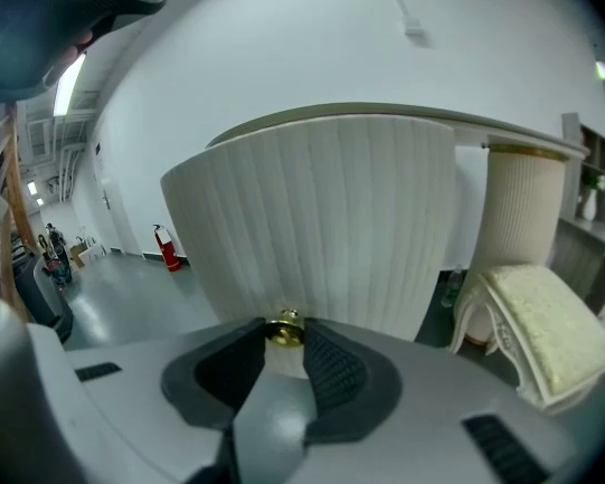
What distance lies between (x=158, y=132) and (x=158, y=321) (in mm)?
1419

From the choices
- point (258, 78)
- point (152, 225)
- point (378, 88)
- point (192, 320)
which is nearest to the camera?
point (378, 88)

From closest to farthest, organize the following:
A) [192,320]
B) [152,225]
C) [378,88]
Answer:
[378,88]
[192,320]
[152,225]

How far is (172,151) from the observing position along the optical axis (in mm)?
916

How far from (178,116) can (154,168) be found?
517mm

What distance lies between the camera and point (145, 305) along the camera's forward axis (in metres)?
0.99

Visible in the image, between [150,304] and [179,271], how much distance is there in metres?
0.42

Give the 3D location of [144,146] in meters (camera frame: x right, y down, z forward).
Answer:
(-1.343, -0.812, 0.958)

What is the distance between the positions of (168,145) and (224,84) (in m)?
0.64

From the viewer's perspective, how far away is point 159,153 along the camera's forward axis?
95.1cm

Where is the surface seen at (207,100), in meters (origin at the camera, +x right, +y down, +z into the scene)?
(-0.548, -0.842, 0.709)

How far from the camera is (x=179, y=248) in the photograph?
1.35 m

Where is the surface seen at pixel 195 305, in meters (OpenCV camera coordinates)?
(-0.737, 0.456, 1.003)

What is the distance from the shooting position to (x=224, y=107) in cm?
71.9

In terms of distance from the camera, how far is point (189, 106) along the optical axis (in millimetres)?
745

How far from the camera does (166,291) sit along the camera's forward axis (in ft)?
3.72

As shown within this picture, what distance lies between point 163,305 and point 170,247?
1.846ft

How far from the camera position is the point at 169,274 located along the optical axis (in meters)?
1.32

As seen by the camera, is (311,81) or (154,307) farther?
(154,307)

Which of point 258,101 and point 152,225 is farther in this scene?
point 152,225

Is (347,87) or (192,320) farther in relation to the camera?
(192,320)

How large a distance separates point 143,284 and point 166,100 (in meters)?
1.64

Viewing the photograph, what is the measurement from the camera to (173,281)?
1232 mm
